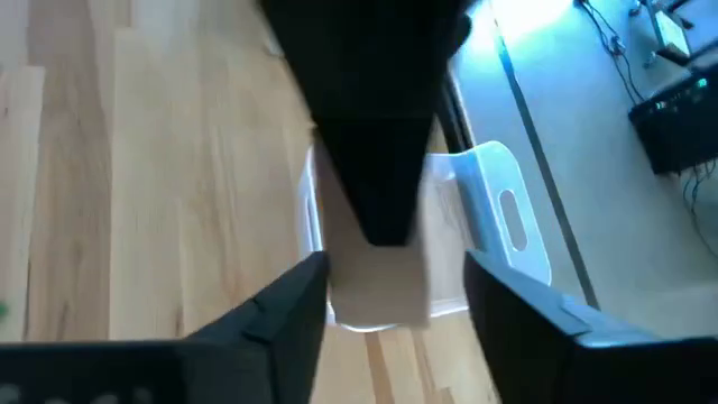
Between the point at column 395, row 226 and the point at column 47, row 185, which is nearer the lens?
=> point at column 395, row 226
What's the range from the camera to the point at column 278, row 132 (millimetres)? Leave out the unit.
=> 342
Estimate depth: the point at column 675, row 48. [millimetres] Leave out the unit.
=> 2610
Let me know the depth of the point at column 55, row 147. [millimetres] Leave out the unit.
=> 263
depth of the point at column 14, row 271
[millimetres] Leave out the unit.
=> 230
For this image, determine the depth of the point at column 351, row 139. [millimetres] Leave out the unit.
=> 76
